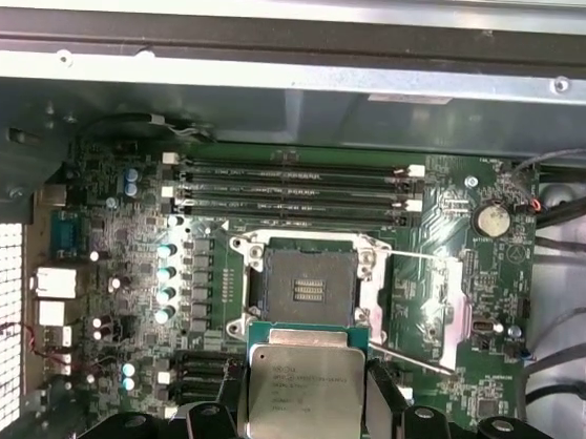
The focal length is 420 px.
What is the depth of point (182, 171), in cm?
25.7
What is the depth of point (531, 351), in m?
0.28
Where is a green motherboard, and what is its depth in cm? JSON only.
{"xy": [166, 213], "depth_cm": 25.1}
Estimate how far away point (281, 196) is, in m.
0.26
